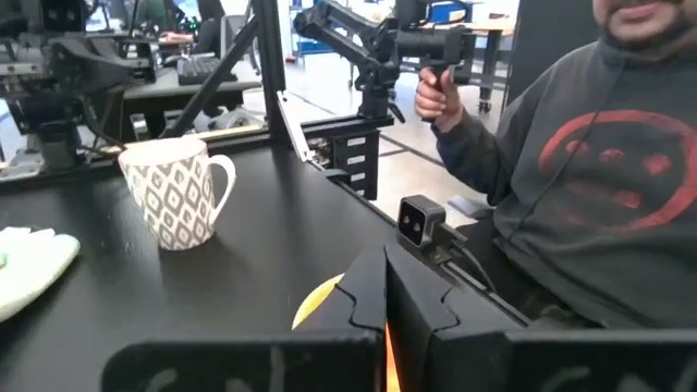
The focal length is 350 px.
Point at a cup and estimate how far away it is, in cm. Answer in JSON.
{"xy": [166, 164], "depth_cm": 33.8}
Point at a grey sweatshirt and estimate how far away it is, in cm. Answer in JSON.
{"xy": [584, 168], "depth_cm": 58.2}
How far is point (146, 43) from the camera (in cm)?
46.9
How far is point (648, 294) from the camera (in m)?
0.525
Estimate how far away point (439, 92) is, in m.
0.685
